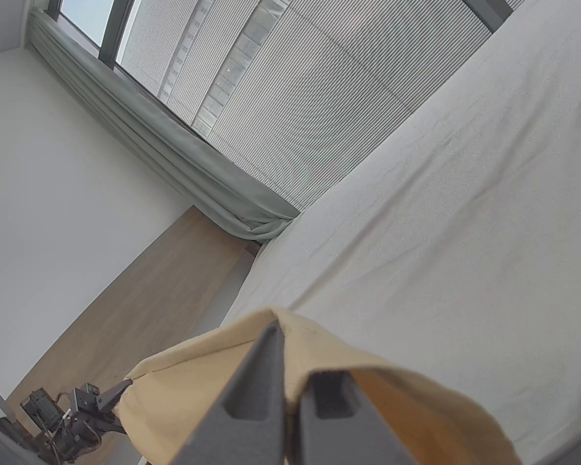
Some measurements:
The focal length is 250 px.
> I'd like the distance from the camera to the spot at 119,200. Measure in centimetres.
Approximately 118.8cm.
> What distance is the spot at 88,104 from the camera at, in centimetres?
Approximately 120.4cm.
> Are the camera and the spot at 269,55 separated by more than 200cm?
No.
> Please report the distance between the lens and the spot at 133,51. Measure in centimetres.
Approximately 111.4cm.
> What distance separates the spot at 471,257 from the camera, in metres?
Approximately 0.282m.
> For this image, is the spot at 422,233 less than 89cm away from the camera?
Yes.
